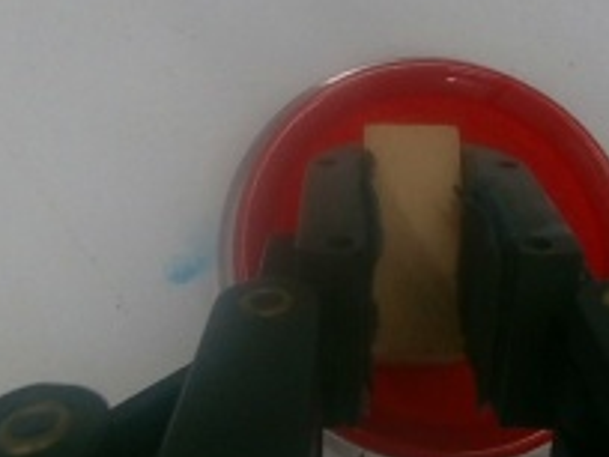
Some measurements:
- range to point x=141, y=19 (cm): 15
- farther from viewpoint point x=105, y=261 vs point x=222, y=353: point x=105, y=261
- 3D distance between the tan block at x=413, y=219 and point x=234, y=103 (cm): 6
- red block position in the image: not in view
